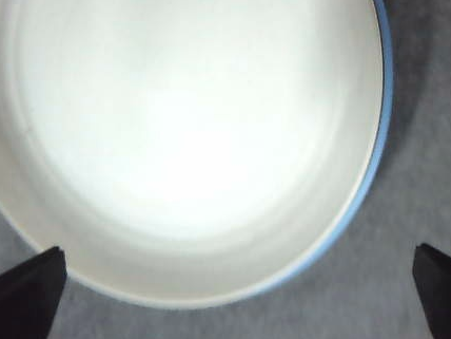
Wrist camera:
**Question:** Is the white plate at pixel (162, 96) further left than the gripper is?
**Answer:** Yep.

**Question:** Move the end effector until it points at the blue plate at pixel (378, 96) — how far in each direction, sideways and vertical?
**Answer:** Right 0.052 m, then up 0.024 m.

**Question:** If the hand keeps moving straight where it points, how far until the fingertips are level with the white plate at pixel (162, 96)?
**Answer:** Around 0.126 m.

